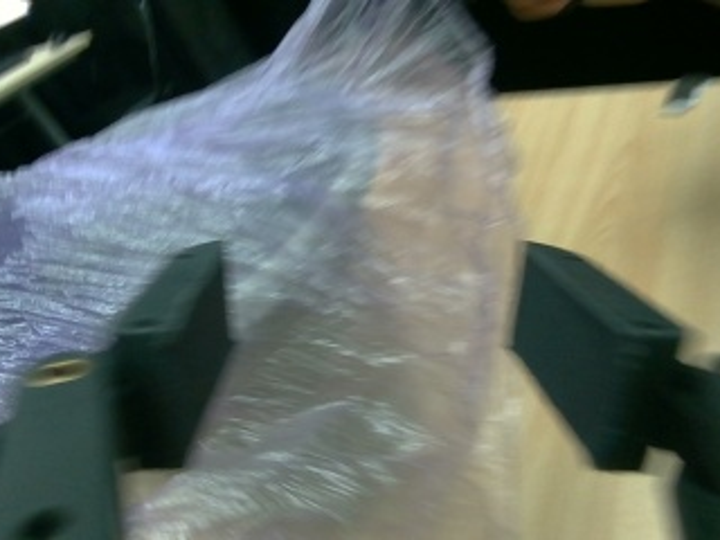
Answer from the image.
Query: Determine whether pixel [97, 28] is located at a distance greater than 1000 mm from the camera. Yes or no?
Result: Yes
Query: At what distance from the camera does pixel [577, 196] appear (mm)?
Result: About 427 mm
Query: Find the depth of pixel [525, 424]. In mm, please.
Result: About 296 mm
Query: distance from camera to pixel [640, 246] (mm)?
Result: About 369 mm
